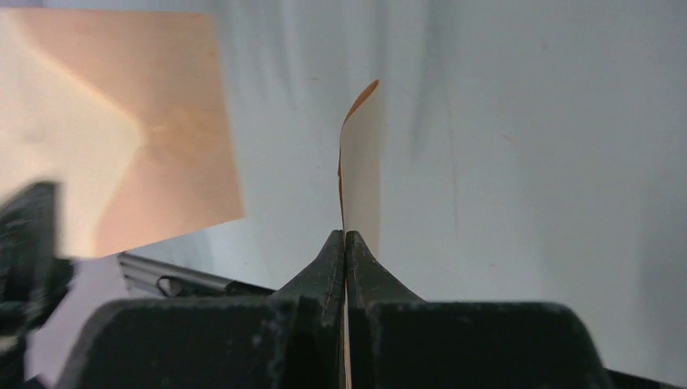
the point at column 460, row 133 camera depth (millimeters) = 261
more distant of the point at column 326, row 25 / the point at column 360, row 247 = point at column 326, row 25
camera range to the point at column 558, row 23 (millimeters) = 208
